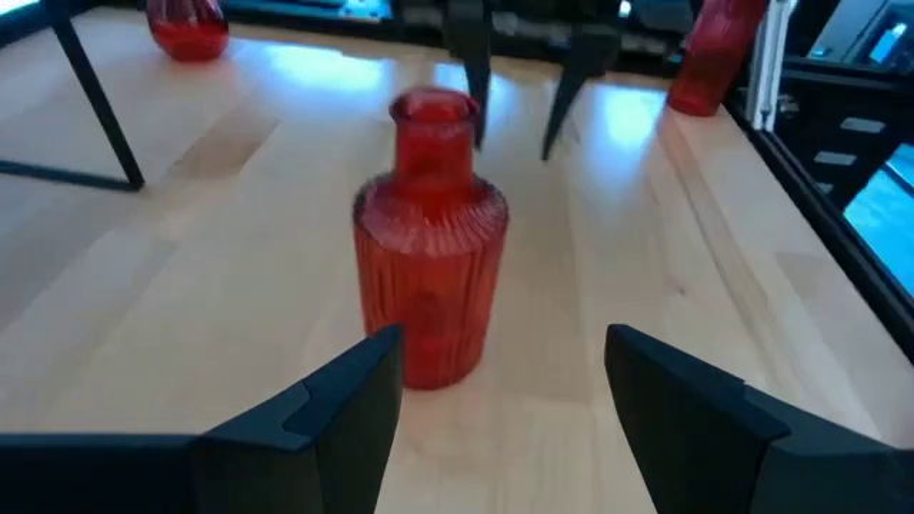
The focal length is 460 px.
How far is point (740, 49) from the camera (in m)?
0.429
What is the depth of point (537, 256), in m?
0.289
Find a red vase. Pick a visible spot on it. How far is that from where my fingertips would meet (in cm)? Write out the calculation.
Where the fingertips would meet: pixel (504, 342), depth ≈ 11.0 cm
Red vase: pixel (430, 212), depth ≈ 15.9 cm
Ahead = object depth - fingertip depth = 15.9 - 11.0 = 4.9 cm
Right of the fingertips ≈ -2.1 cm
Down from the fingertips ≈ -3.6 cm
Total distance = √(ahead² + right² + down²) = √(4.9² + (-2.1)² + (-3.6)²) = 6.4 cm
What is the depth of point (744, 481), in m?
0.061
